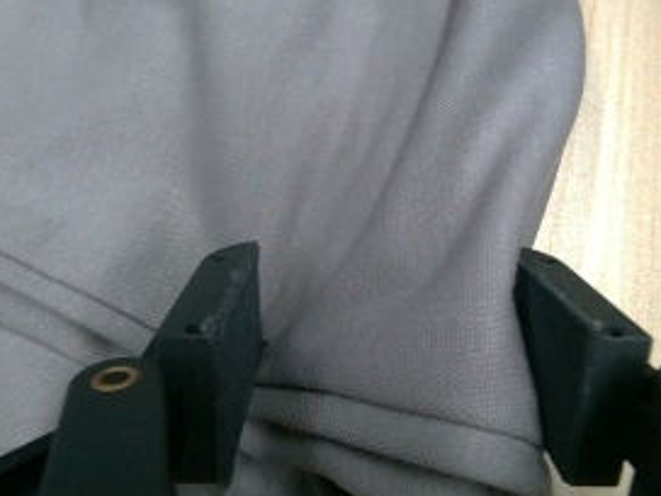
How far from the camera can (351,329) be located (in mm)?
87

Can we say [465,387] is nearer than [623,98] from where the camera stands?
Yes

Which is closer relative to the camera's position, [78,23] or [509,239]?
[509,239]

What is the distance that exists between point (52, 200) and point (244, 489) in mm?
71

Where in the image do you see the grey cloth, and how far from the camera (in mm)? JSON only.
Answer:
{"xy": [178, 115], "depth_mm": 121}

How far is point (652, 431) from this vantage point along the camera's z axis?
6.4cm

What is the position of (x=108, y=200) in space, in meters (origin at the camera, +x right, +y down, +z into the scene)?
(-0.046, -0.010, 0.110)

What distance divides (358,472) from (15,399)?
6.4 cm

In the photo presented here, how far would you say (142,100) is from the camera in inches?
4.84

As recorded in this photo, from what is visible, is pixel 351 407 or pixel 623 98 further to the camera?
pixel 623 98

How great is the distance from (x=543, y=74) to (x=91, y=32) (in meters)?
0.112

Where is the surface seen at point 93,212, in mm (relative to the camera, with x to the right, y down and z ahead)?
(-49, -7, 108)

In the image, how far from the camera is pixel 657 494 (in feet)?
0.207

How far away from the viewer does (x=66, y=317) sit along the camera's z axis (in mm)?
99

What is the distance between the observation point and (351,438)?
7.9cm

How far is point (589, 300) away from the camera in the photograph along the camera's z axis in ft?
0.238

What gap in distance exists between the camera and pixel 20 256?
4.02 inches

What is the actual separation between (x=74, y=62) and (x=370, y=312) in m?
0.102
